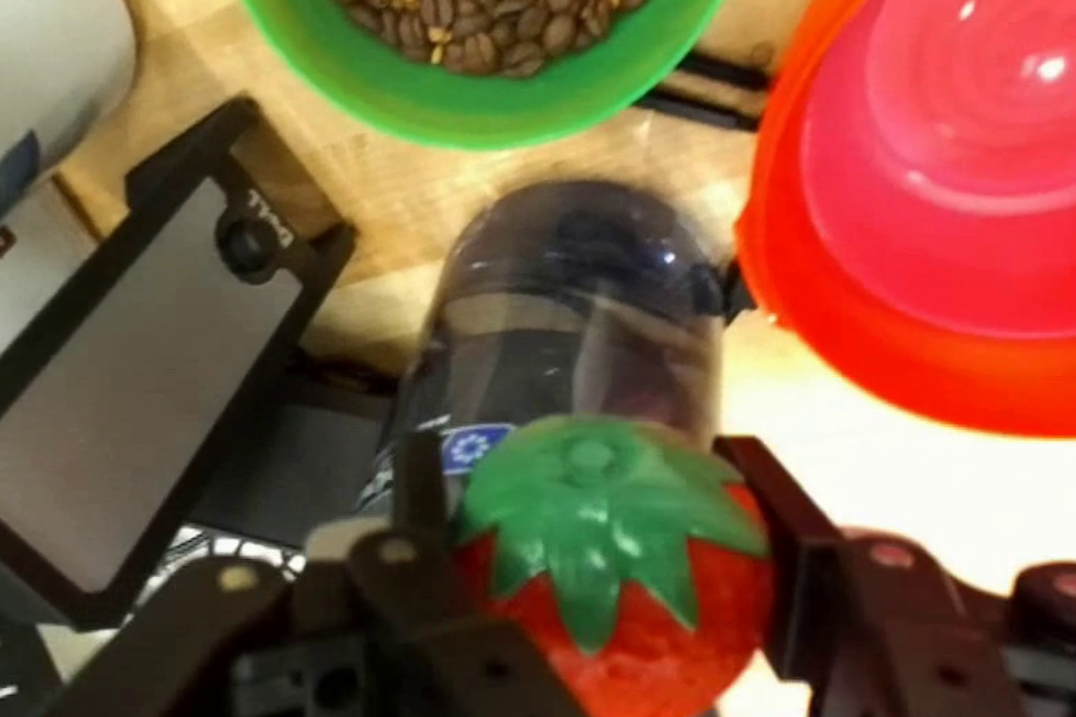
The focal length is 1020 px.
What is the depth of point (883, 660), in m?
0.097
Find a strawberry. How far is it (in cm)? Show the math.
Location: (619, 590)
Endpoints: (513, 432), (737, 676)
Span in pixels = √((737 - 513)² + (676 - 432)²) = 331 px
Physical span ≈ 4.5 cm
Depth = focal length · physical span / span in pixels = 1020 · 4.5 / 331 = 13.9 cm
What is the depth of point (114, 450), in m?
0.258
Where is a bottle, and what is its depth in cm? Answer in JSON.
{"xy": [570, 340], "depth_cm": 25.3}
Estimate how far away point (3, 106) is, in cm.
25.7
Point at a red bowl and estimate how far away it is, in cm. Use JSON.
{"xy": [1024, 382], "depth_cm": 28.1}
